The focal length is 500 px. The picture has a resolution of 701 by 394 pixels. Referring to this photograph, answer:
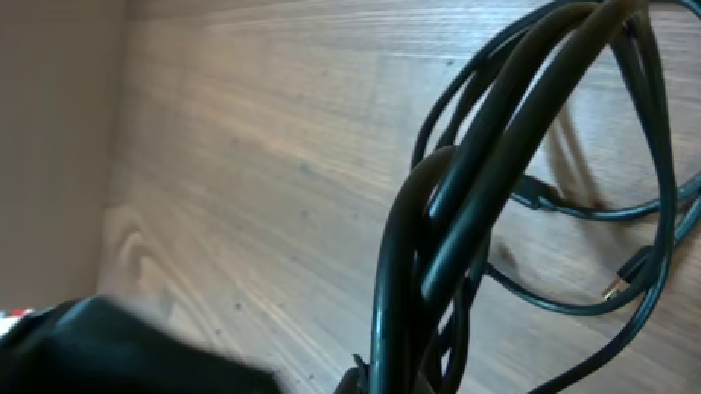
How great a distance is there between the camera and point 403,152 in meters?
0.344

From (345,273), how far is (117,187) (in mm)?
583

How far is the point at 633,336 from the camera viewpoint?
221 millimetres

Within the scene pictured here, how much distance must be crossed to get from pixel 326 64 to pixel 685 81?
0.272m

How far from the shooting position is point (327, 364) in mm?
400

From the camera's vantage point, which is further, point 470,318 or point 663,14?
point 470,318

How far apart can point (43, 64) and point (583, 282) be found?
82.7 cm

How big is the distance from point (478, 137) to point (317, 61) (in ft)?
1.202

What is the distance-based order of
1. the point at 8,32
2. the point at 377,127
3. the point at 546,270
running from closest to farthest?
the point at 546,270 → the point at 377,127 → the point at 8,32

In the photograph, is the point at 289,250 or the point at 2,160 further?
the point at 2,160

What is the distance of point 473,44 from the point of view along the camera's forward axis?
0.991 feet

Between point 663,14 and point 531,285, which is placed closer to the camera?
point 663,14

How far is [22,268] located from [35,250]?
0.118 feet

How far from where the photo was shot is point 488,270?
0.284 m

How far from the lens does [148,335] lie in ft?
0.559

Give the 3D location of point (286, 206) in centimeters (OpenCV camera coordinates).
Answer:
(-5.6, 0.9, 45.2)

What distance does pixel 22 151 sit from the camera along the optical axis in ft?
2.611

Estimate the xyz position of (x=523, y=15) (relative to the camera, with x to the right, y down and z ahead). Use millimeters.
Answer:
(99, -103, 277)

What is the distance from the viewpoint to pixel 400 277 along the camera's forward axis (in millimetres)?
71

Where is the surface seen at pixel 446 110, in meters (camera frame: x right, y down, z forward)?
(0.062, -0.056, 0.315)

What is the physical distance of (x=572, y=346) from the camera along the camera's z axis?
0.806 ft

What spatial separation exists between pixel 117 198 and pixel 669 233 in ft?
2.659

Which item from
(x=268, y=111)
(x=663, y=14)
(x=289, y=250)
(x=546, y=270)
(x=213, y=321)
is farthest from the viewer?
(x=213, y=321)
